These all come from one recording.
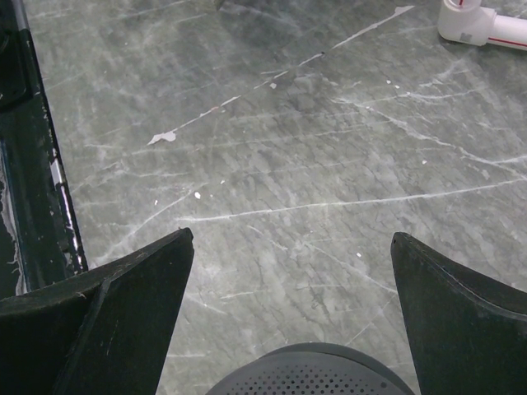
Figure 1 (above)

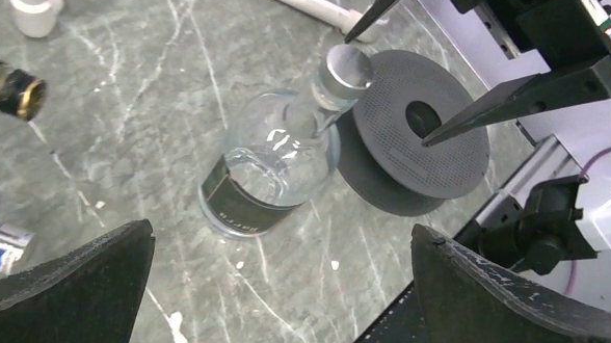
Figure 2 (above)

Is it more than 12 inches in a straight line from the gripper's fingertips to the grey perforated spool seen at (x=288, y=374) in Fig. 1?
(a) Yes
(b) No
(b)
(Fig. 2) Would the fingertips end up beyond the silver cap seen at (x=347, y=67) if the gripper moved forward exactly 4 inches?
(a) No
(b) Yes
(a)
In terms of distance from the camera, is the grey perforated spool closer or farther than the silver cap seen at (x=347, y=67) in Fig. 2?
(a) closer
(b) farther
(b)
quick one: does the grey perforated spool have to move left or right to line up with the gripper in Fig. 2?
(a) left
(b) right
(a)
